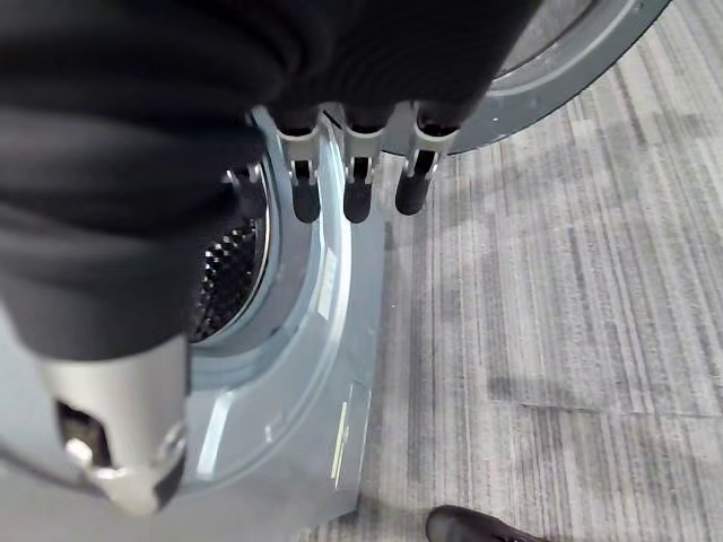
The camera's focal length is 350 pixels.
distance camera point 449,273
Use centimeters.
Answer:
Approx. 60.2cm
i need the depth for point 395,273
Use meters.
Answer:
Approx. 0.648m
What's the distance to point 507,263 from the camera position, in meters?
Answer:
Approx. 0.565m
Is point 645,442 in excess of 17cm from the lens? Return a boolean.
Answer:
True
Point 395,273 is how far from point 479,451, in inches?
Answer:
Approx. 12.4in
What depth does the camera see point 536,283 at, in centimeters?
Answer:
Approx. 53.4cm
